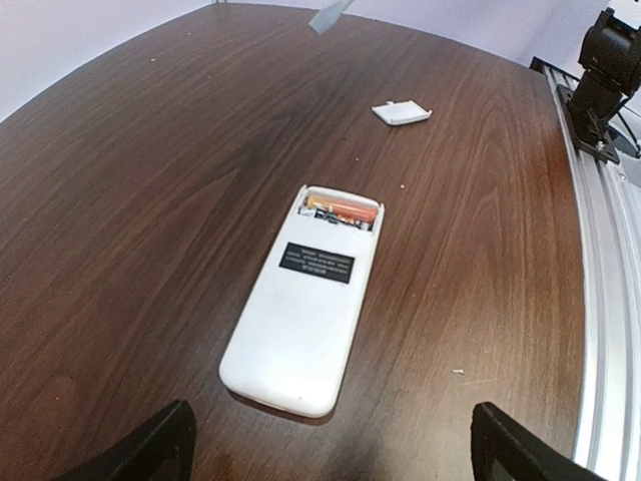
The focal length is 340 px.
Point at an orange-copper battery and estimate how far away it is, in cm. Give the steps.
Position in the image: (355, 210)
Edges: (307, 198), (376, 216)
Apparent size = √((376 − 307)² + (216 − 198)²) = 71 px
Real size ≈ 4.3 cm
Depth = focal length × real size ÷ apparent size = 340 × 4.3 ÷ 71 = 20.6 cm
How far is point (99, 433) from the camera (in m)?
0.12
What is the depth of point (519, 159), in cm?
27.5
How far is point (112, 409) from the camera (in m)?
0.13
